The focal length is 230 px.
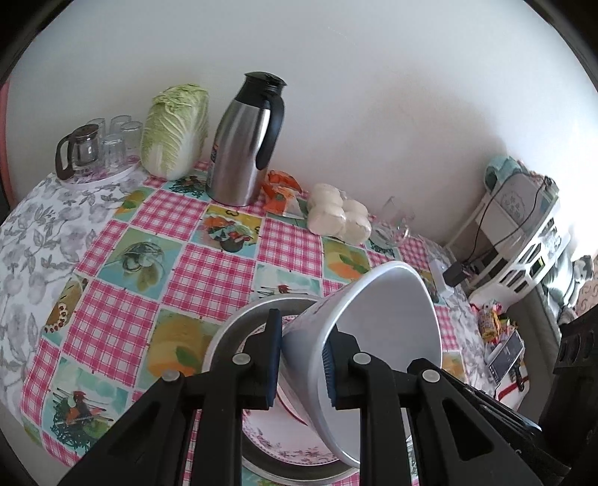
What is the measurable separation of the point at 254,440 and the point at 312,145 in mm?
610

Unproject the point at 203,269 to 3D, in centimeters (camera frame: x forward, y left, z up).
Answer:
(33.2, 14.6, -2.0)

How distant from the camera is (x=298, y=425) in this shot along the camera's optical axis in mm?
199

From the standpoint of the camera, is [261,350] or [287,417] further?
[287,417]

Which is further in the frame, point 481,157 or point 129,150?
point 481,157

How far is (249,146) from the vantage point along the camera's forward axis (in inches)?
14.88

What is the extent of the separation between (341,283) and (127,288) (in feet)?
1.191

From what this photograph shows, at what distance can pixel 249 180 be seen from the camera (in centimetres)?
43.5

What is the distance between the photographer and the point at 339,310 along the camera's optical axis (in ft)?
0.280

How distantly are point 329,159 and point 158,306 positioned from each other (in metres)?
0.534

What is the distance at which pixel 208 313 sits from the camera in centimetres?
28.9

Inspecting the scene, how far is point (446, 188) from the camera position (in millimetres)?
623

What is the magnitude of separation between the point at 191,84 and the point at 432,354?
0.539 meters

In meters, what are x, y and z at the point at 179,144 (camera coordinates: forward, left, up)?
(0.366, 0.231, 0.219)

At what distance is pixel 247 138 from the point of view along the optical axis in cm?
36.7

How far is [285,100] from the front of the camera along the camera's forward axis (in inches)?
18.29
